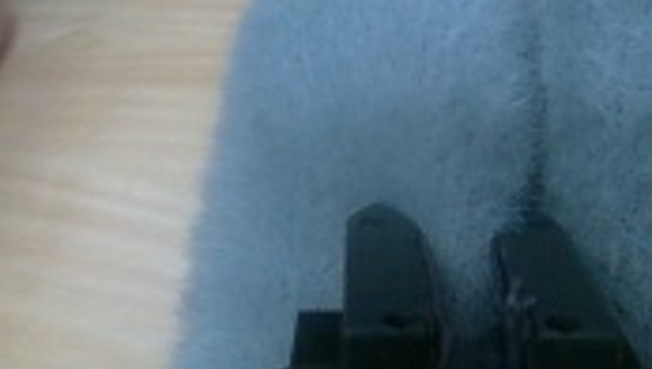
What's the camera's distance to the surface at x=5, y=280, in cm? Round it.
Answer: 27 centimeters
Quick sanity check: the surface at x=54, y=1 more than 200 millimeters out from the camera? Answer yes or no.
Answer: yes
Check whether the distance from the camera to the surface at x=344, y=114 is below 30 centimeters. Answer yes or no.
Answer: yes
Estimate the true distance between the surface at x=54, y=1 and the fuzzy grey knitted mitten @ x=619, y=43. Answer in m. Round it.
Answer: 0.28 meters
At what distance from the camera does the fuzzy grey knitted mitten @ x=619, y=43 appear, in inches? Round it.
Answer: 5 inches
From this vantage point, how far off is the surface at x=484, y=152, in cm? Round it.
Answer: 11 centimeters
